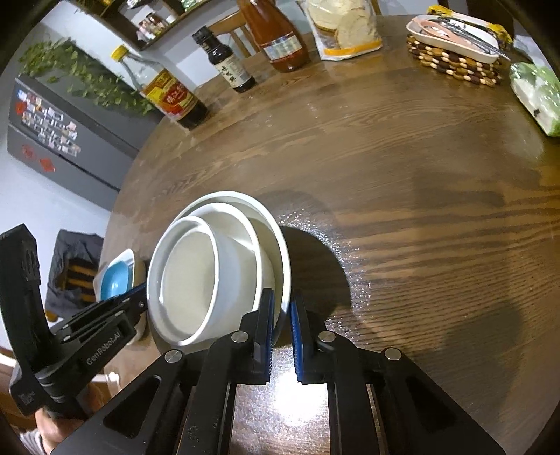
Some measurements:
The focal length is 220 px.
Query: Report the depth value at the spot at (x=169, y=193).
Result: Its depth is about 32.2 centimetres.
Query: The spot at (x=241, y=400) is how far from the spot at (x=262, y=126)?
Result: 31.8 centimetres
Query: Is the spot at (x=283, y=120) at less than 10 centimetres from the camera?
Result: no
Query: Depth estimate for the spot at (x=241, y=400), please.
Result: About 15.3 centimetres.
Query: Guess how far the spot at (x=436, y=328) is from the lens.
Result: The camera is 10.8 centimetres from the spot at (x=436, y=328).
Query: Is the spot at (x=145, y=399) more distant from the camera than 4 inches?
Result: no
